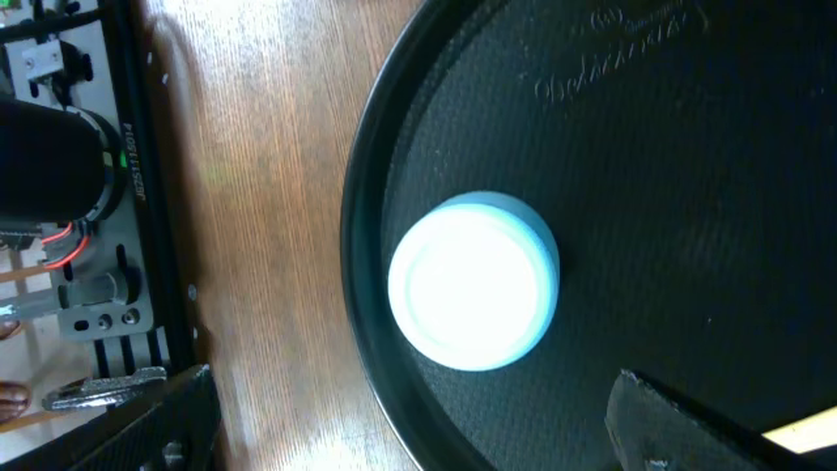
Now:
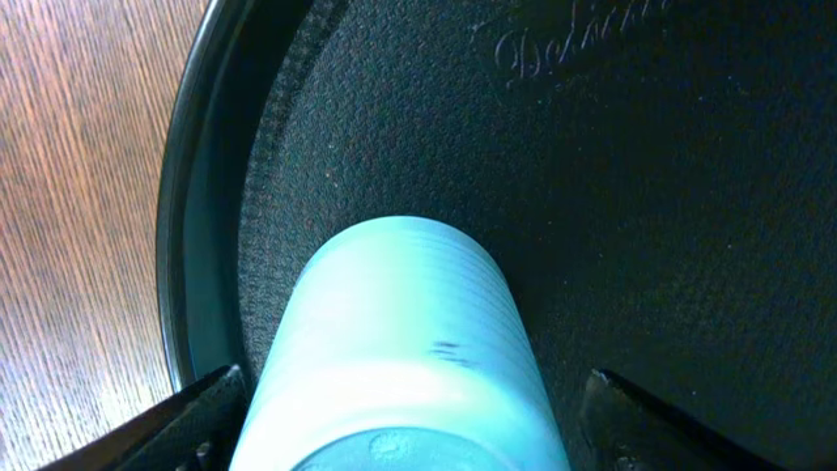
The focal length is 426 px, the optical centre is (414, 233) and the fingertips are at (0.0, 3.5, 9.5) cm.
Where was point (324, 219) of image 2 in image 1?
[433, 196]
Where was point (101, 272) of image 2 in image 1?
[303, 235]
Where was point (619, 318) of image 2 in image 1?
[638, 257]
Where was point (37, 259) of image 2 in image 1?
[271, 228]
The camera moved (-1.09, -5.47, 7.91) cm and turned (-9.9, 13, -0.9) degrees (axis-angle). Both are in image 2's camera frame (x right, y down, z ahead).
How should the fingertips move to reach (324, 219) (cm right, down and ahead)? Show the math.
Match in image 1: (433, 196)
Lens distortion: small
Without the rotation = (433, 196) rotated by (9.9, -13, 0.9) degrees = (335, 118)
Disparity in y = 118 - 219 = -101 px
Pixels from centre = 118 - 233 = -115 px
Depth = (focal length * move down - pixels from centre * move ahead) / disparity = (426 * (-5.47) - (-115) * 7.91) / (-101) = (-2330.22 - (-909.65)) / (-101) = -1420.57 / (-101) = 14.1 cm
Right of the camera = (x - centre x) * depth / focal length = (324 - 414) * 14.1 / 426 = -3.0 cm
Down from the camera = (y - centre y) * depth / focal length = (219 - 233) * 14.1 / 426 = -0.5 cm
From the fingertips = (right, down, depth) - fingertips = (-3.0, -0.5, 14.1) - (0.0, 3.5, 9.5) = (-3.0, -4.0, 4.6) cm
Between the fingers? no
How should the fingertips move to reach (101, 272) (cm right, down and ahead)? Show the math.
Match in image 1: (303, 235)
Lens distortion: small
Without the rotation = (303, 235) rotated by (9.9, -13, 0.9) degrees = (189, 154)
Disparity in y = 154 - 272 = -118 px
Pixels from centre = 154 - 233 = -79 px
Depth = (focal length * move down - pixels from centre * move ahead) / disparity = (426 * (-5.47) - (-79) * 7.91) / (-118) = (-2330.22 - (-624.89)) / (-118) = -1705.33 / (-118) = 14.5 cm
Right of the camera = (x - centre x) * depth / focal length = (101 - 414) * 14.5 / 426 = -10.7 cm
Down from the camera = (y - centre y) * depth / focal length = (272 - 233) * 14.5 / 426 = 1.3 cm
From the fingertips = (right, down, depth) - fingertips = (-10.7, 1.3, 14.5) - (0.0, 3.5, 9.5) = (-10.7, -2.2, 5.0) cm
Between the fingers? no
